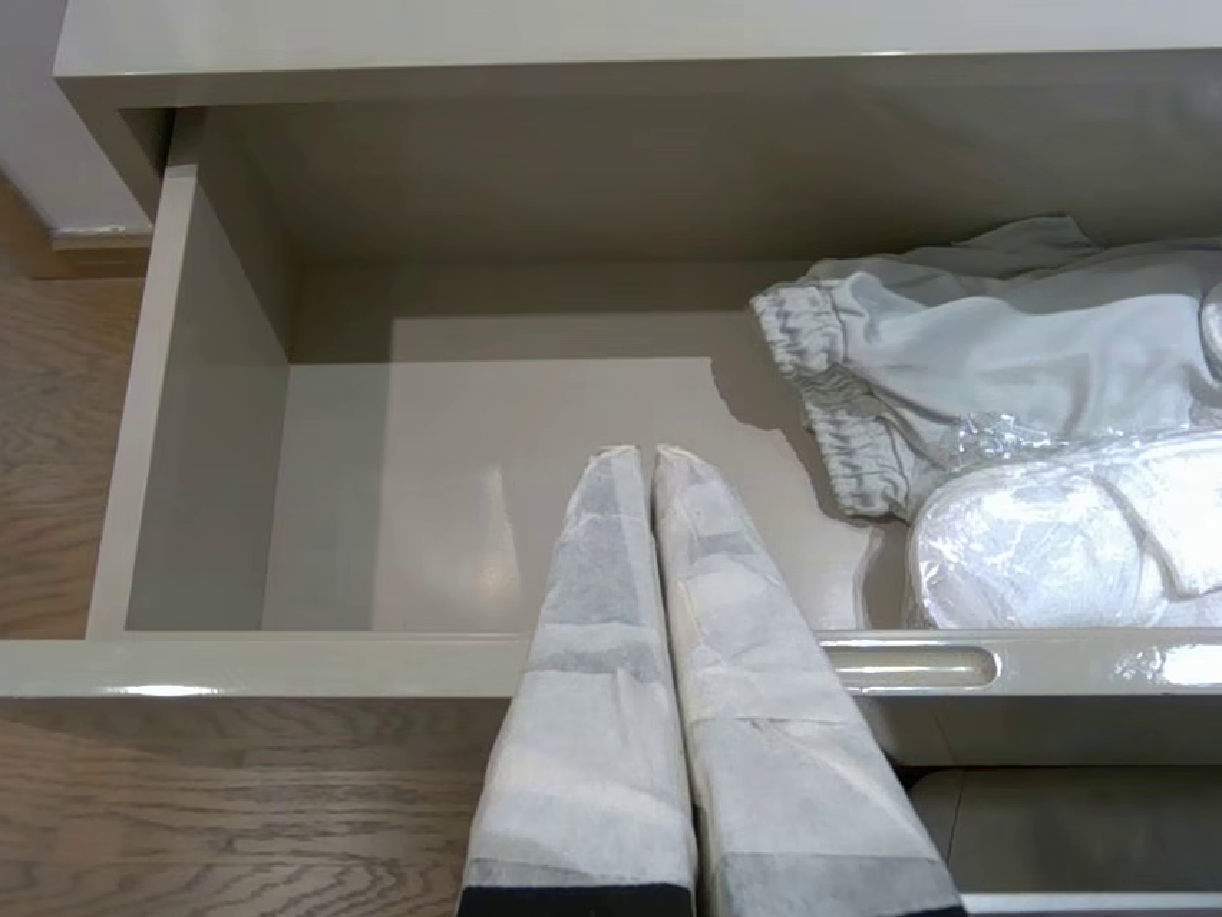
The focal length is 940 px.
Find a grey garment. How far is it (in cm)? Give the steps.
Position in the image: (1023, 325)
Edges: (805, 406), (1201, 299)
Size in pixels = sqrt((1201 - 805)^2 + (406 - 299)^2) = 410 px
True size ≈ 23.0 cm
Distance from the camera = focal length * true size / size in pixels = 940 * 23.0 / 410 = 52.7 cm
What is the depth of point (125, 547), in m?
0.367
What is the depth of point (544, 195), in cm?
51.0
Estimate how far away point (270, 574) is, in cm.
52.1
